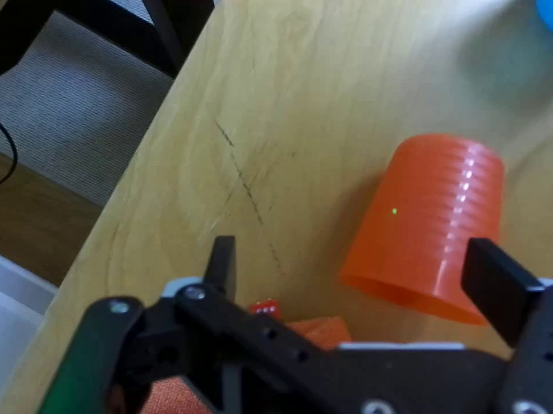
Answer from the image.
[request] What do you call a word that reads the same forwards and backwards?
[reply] A palindrome
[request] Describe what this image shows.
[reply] A black gripper reaches over a light wooden table with a dark scratch on its surface. An orange plastic cup sits upside down on the table, with an orange cloth-like item and a small red object near the gripper. Part of a blue object shows in the top right corner, and the floor is visible to the left.
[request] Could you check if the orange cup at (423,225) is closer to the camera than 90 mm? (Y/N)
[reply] N
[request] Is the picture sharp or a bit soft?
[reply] A bit soft and grainy
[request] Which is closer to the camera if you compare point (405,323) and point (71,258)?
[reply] Point (405,323)
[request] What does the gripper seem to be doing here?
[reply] It seems to be reaching towards things on the table, though it's unclear which one it's after.
